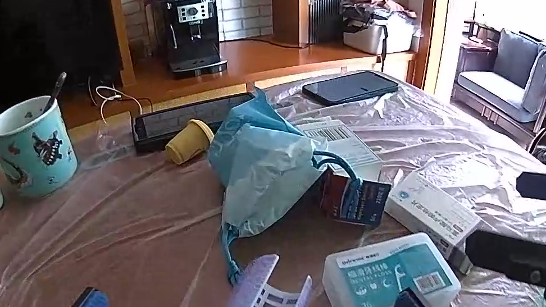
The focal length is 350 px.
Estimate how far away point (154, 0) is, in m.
1.281
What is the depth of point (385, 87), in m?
0.461
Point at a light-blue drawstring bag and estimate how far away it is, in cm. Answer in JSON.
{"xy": [263, 160], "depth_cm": 23.4}
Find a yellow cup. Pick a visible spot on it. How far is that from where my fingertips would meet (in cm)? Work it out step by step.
Where the fingertips would meet: at (248, 290), depth ≈ 13.1 cm
Yellow cup: at (195, 137), depth ≈ 33.1 cm
Forward = object depth − fingertip depth = 33.1 − 13.1 = 20.0 cm
Right of the fingertips ≈ -5.3 cm
Down from the fingertips ≈ -9.6 cm
Straight-line distance = √(forward² + right² + down²) = √(20.0² + (-5.3)² + (-9.6)²) = 22.8 cm
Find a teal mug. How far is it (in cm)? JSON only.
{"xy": [29, 140], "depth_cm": 27.2}
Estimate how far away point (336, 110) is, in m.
0.408
